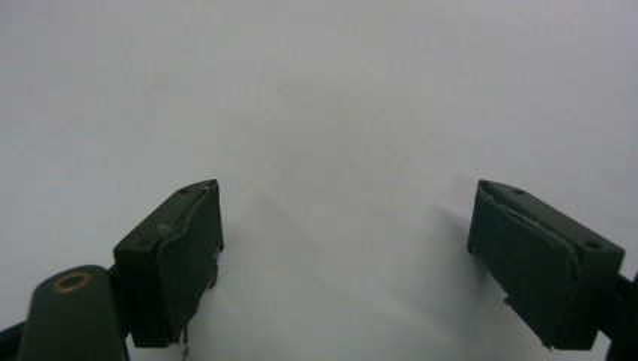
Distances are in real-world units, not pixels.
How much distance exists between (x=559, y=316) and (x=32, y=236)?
0.490 ft

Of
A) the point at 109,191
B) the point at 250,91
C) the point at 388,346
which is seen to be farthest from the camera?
the point at 250,91

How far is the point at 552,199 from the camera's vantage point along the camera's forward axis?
119mm

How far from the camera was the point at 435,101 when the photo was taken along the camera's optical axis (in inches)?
5.56

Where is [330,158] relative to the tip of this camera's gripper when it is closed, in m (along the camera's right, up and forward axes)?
(-0.004, 0.015, 0.015)

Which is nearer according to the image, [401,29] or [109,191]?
[109,191]

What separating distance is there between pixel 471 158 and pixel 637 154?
0.216 feet

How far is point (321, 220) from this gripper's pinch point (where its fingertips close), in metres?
0.01

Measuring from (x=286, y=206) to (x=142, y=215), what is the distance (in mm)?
50

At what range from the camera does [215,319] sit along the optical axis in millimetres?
99

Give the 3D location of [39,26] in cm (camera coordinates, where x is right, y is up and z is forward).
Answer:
(-13.5, 7.4, 15.7)

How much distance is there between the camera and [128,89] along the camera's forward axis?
0.461ft

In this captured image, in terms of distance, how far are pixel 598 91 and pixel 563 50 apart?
2.7cm

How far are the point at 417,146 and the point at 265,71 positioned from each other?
75 millimetres

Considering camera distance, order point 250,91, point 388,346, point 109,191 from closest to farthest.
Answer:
point 388,346 → point 109,191 → point 250,91

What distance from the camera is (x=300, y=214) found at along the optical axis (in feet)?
0.38

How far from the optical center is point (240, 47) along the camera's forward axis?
6.11 inches

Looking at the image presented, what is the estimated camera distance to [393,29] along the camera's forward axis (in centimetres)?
16.4

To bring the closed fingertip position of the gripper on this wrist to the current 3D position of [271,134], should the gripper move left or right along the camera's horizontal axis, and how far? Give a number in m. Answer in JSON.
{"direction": "left", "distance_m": 0.028}

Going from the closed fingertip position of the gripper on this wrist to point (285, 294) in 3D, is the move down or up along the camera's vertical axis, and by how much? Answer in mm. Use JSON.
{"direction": "down", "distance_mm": 30}

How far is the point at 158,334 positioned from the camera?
63 millimetres

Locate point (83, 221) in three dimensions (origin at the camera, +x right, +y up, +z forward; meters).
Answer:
(-0.081, -0.014, 0.112)

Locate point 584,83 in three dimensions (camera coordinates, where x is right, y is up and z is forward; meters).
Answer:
(0.121, 0.044, 0.147)

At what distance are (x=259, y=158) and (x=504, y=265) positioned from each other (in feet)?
0.29

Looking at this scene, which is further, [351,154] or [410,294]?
[351,154]

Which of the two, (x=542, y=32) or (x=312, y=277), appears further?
(x=542, y=32)

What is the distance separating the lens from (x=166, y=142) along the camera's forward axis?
129 mm
